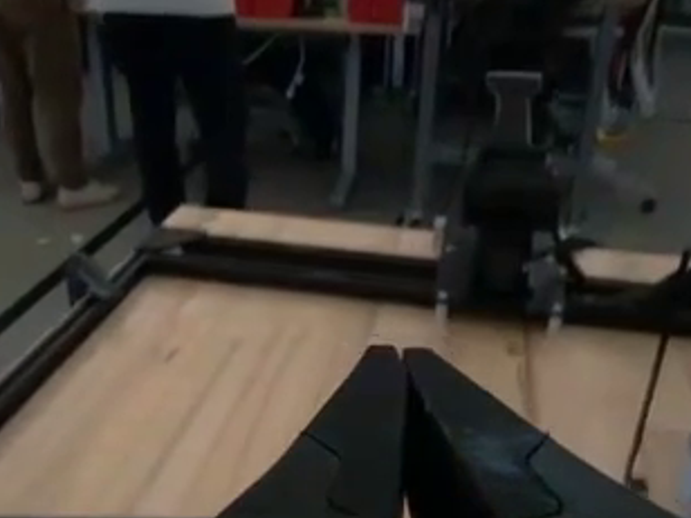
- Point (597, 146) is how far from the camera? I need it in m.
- I'd estimate 3.987 metres.
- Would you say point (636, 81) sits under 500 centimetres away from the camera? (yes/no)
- Yes.
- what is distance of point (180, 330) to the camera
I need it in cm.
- Approximately 67.4 centimetres.
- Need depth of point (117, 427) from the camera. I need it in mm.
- Maybe 549 millimetres.
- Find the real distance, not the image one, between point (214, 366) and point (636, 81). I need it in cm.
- I get 331.0 centimetres.
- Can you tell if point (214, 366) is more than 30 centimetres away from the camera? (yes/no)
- Yes.
